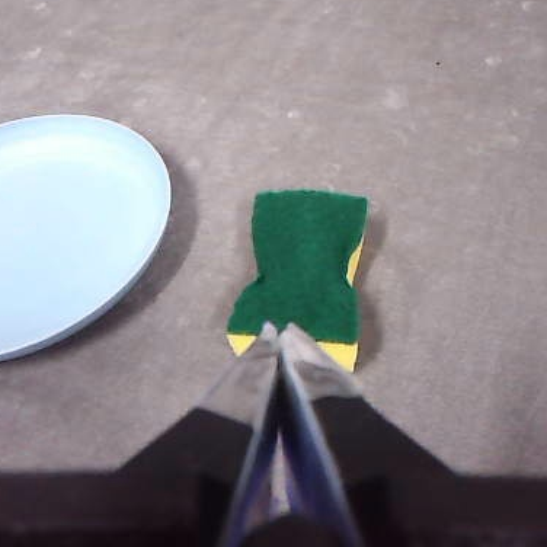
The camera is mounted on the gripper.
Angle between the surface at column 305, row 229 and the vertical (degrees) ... 81 degrees
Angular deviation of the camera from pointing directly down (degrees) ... 37 degrees
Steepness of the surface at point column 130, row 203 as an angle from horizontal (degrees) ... 18 degrees
